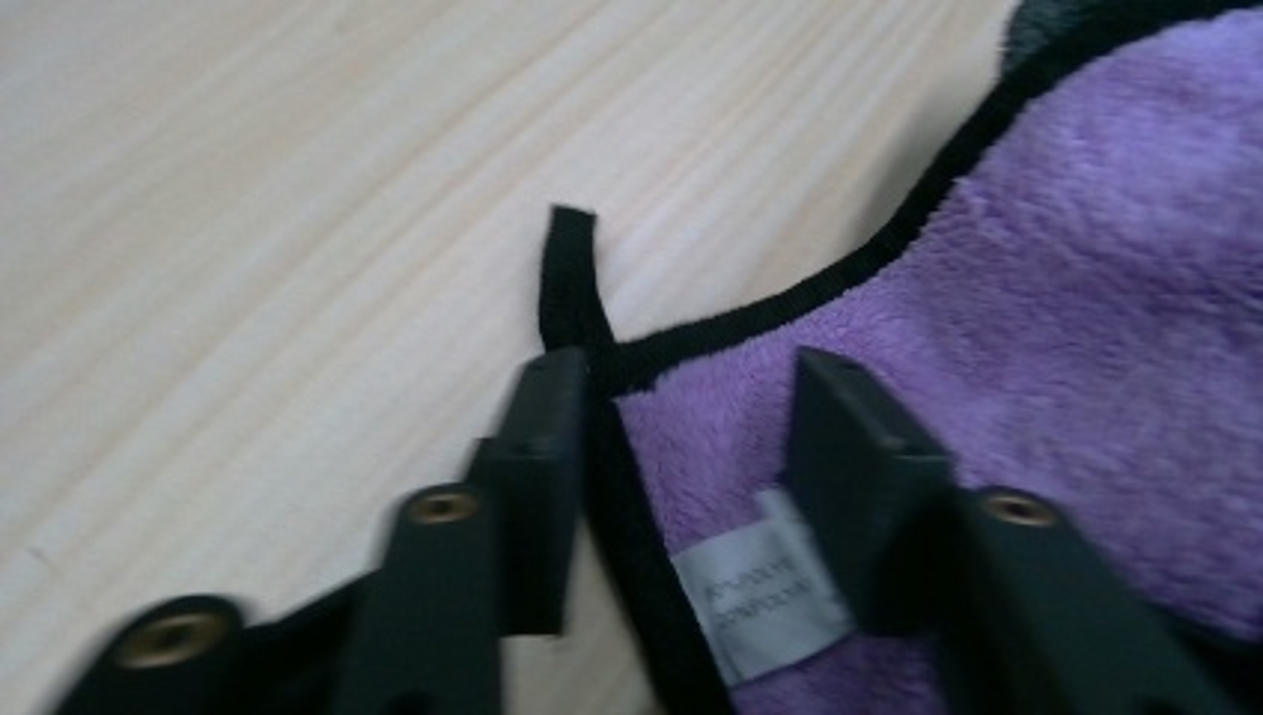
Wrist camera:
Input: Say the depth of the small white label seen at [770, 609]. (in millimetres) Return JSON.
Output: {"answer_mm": 83}
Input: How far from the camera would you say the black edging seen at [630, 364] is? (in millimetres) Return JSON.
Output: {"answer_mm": 103}
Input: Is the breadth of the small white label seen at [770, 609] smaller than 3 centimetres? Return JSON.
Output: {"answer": true}
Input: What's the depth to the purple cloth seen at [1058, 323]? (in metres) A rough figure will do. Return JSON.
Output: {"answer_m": 0.09}
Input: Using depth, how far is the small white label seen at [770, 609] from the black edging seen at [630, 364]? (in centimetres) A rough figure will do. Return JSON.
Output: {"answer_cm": 4}
